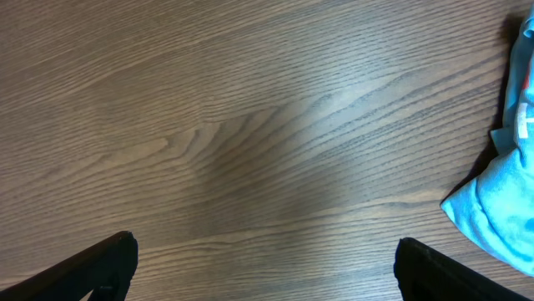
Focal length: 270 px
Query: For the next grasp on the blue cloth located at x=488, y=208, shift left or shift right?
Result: Easy: right.
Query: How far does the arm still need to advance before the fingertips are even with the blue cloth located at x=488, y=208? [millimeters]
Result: Roughly 134 mm ahead of the tips.
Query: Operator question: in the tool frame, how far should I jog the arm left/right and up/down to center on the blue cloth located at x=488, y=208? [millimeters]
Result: Move 210 mm to the right and 88 mm down.
